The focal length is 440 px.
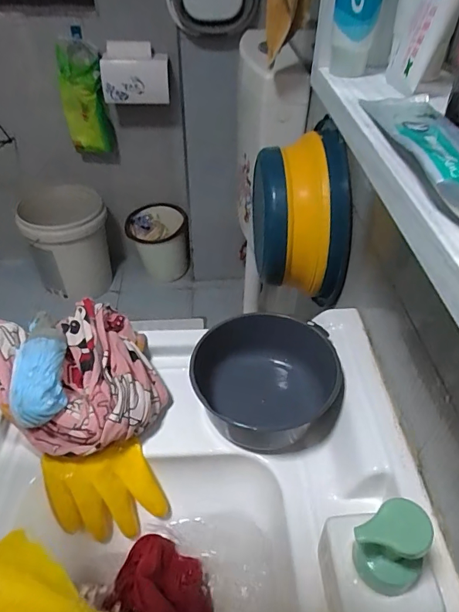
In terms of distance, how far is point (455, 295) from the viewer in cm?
15.7

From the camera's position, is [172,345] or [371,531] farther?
[172,345]

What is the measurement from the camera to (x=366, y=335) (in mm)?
547

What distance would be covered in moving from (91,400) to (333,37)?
394 millimetres

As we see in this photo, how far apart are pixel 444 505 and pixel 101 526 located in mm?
346

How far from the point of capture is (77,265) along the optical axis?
1.59m

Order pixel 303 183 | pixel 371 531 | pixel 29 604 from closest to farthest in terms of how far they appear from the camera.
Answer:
pixel 371 531, pixel 29 604, pixel 303 183

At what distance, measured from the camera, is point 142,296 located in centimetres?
193.8

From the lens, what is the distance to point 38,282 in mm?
1717

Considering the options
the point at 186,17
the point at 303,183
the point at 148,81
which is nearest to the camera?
the point at 303,183

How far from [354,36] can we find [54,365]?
16.10 inches

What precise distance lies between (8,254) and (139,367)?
1426 millimetres

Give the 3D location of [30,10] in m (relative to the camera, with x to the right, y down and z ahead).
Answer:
(-0.609, -0.904, 1.343)

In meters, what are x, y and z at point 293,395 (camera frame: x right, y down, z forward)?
(0.081, 0.114, 0.555)

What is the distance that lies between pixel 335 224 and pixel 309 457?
1.128 ft

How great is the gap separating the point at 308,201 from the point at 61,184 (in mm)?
1221

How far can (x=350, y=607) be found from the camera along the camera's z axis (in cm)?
32.2

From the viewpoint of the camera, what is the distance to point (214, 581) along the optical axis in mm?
465

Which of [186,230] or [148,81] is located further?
[186,230]

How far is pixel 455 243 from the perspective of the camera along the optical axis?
0.17 m

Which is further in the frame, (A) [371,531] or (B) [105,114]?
(B) [105,114]

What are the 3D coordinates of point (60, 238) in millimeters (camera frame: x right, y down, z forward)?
(-591, -236, 1533)

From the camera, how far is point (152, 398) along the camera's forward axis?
496 millimetres
